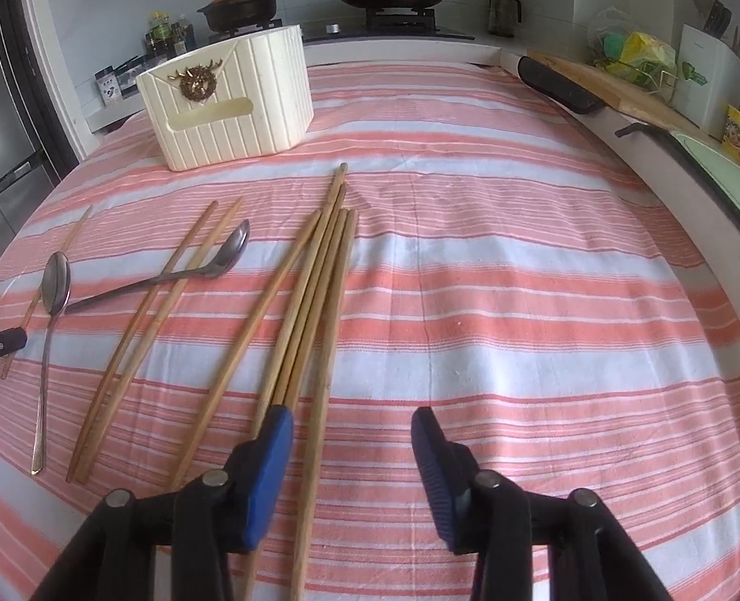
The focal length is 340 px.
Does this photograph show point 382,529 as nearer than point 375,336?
Yes

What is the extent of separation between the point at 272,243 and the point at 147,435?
5.57 inches

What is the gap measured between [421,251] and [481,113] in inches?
10.83

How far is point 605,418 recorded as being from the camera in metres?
0.128

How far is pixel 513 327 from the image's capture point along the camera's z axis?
164 mm

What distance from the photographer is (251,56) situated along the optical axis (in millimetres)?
225

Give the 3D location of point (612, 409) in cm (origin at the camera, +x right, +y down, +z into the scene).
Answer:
(12.2, 5.1, 13.0)

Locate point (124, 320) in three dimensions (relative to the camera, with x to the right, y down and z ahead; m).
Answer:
(-0.160, 0.010, 0.179)

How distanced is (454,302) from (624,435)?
11.6 centimetres

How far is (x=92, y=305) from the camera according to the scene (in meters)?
0.192

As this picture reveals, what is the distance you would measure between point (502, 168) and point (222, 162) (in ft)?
0.893

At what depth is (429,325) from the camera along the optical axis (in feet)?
0.554

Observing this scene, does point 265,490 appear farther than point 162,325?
No

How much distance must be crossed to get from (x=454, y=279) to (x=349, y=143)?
194 mm

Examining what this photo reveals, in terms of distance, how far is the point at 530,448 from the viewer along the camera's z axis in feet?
0.407

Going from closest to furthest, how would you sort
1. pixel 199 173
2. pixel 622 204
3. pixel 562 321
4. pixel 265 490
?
pixel 265 490 → pixel 562 321 → pixel 622 204 → pixel 199 173

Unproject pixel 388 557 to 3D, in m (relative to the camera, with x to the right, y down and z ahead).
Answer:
(0.008, 0.095, 0.100)

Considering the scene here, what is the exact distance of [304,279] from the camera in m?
0.189

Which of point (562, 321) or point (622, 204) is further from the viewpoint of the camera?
point (622, 204)

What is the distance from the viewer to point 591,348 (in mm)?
153

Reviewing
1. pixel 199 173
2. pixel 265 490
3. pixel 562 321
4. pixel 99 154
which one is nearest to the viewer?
pixel 265 490

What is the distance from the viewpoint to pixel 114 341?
0.169 meters

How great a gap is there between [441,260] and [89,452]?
231 mm
